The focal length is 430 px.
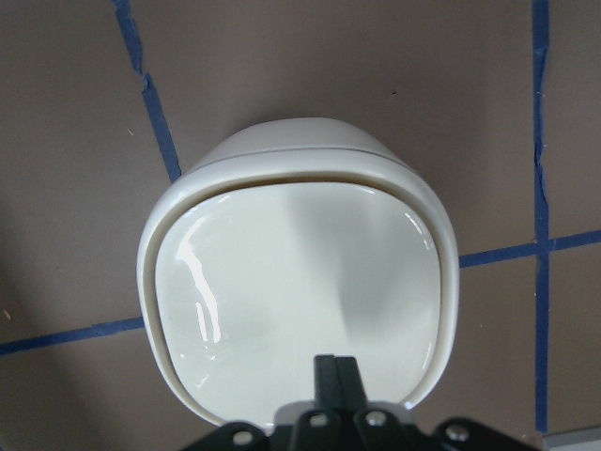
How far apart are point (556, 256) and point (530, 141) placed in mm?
93

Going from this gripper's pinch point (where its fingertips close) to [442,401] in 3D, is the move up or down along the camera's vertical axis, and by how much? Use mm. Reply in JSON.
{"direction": "down", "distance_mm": 92}

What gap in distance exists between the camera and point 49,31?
0.845ft

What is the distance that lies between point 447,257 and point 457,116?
0.144 meters

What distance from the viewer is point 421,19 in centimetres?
25.7

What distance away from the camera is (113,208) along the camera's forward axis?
0.302m

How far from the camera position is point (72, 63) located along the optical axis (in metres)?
0.265

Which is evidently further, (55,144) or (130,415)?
(130,415)

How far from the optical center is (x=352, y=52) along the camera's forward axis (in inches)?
10.40

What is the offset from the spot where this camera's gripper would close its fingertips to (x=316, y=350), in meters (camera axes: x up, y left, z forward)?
(0.006, 0.006, 0.025)

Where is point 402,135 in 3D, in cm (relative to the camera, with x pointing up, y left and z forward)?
(5.7, -6.3, 28.4)

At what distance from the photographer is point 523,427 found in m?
0.380

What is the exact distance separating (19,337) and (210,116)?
239 mm

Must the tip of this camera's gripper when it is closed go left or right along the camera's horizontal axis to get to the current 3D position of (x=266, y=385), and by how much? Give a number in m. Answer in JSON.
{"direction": "left", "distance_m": 0.028}

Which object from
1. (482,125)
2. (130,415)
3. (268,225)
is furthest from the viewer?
(130,415)

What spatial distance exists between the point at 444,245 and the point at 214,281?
0.298 ft

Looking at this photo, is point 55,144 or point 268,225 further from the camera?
point 55,144

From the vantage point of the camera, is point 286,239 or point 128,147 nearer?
point 286,239

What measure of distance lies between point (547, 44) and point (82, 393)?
0.432 m

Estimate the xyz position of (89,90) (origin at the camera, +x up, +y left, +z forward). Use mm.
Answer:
(83, 136, 271)

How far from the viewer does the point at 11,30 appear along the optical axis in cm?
25.7

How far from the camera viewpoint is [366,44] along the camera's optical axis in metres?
0.263

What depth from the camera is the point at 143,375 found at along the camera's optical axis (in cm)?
35.7

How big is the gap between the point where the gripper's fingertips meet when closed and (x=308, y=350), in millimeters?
27

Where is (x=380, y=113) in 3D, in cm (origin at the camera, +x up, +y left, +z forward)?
(7.0, -4.8, 27.8)

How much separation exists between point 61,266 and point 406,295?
0.862 feet

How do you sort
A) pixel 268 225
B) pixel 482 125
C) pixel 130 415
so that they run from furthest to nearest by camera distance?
pixel 130 415 → pixel 482 125 → pixel 268 225
